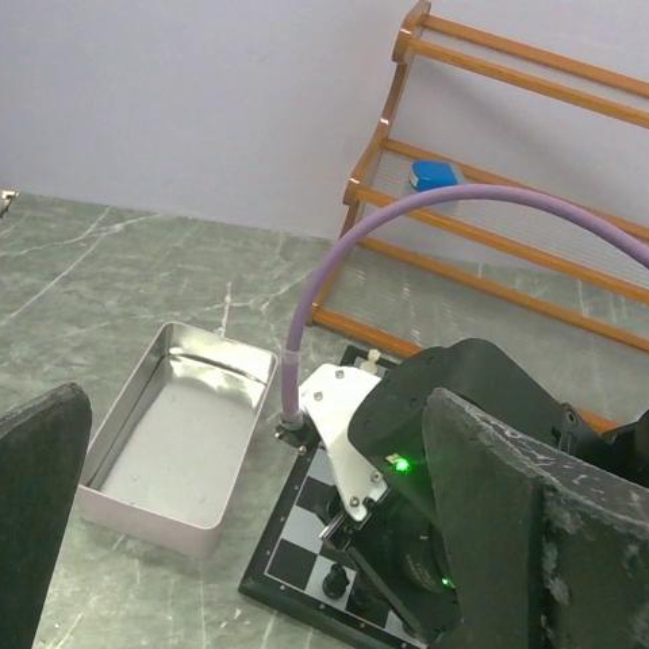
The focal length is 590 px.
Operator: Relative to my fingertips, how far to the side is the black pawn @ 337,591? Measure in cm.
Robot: 4.9 centimetres right
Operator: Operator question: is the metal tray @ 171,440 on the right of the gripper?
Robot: no
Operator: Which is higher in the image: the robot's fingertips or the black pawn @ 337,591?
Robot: the robot's fingertips
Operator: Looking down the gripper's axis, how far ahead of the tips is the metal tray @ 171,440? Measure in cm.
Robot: approx. 17.1 centimetres
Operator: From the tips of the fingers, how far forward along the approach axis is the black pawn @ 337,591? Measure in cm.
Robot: approx. 4.0 centimetres
